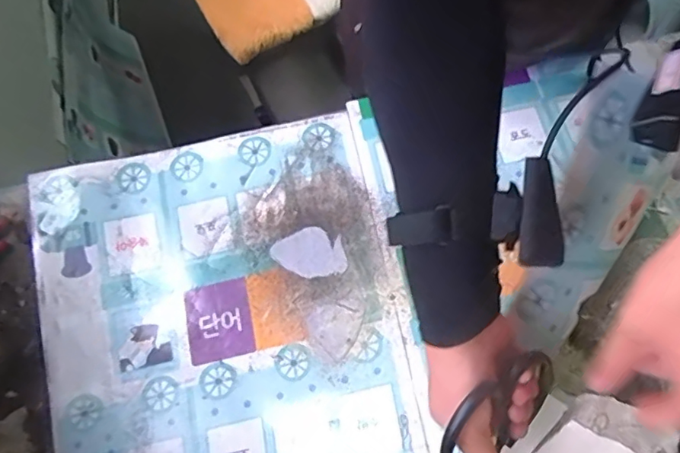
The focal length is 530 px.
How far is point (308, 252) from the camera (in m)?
0.580
